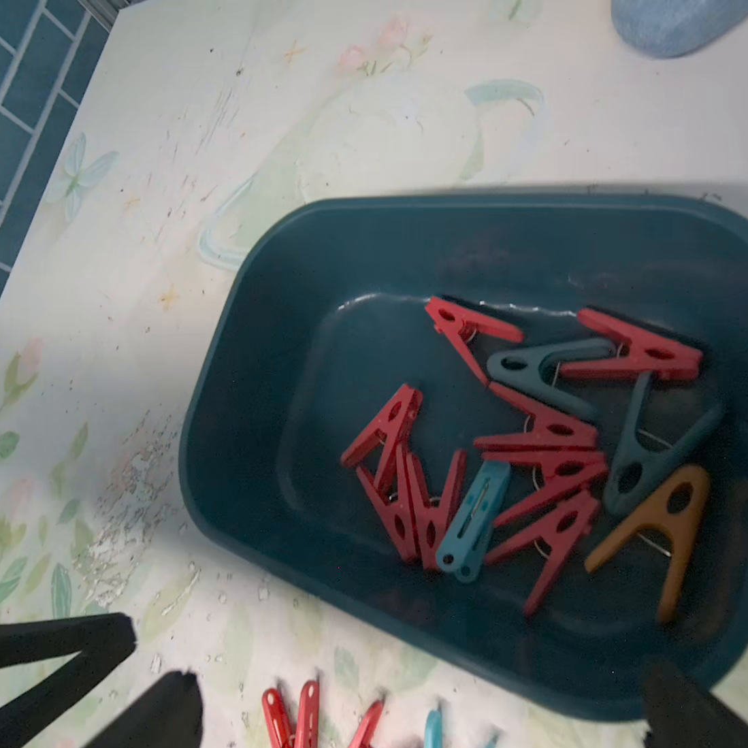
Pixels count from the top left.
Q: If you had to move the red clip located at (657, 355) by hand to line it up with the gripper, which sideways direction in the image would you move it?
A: left
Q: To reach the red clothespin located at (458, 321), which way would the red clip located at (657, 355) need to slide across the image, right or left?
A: left
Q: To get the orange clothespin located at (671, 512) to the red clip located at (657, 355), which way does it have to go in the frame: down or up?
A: up
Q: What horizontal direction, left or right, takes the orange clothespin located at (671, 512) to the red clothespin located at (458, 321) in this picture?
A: left
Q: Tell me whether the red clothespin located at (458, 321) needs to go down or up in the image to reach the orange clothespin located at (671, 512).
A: down
